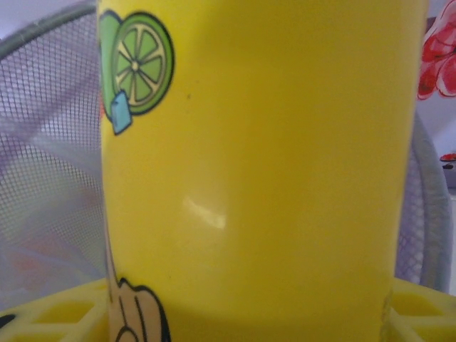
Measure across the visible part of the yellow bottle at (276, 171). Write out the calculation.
Physical size ≈ 6.4 cm
Endpoints: (102, 171), (405, 171)
Size in the image = 405 - 102 = 303 px
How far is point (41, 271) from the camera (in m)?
0.207
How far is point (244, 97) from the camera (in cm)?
4.8
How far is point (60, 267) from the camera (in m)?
0.221
